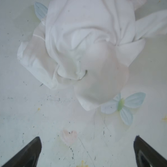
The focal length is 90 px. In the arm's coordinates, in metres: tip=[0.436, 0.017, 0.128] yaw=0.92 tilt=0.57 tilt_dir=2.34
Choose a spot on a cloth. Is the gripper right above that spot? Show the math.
Cloth: pixel (86, 50)
Spot straight below the gripper: (81, 116)
Error right in the image ≈ 0.005 m
Error up in the image ≈ 0.113 m
Image right, in the arm's axes = (cos(yaw), sin(yaw)) = (cos(0.92), sin(0.92)) = (0.606, 0.796)
Image up, in the arm's axes = (-sin(yaw), cos(yaw)) = (-0.796, 0.606)
Move = error right × image right + error up × image up = 0.005 × (0.606, 0.796) + 0.113 × (-0.796, 0.606) = (-0.087, 0.072) m
Goal = tip + move = (0.436, 0.017) + (-0.087, 0.072) = (0.349, 0.089) m
Length of the move = √((-0.087)² + 0.072²) = 0.113 m
Lined up (within 0.02 m)? 0.113 ≥ 0.02, so no
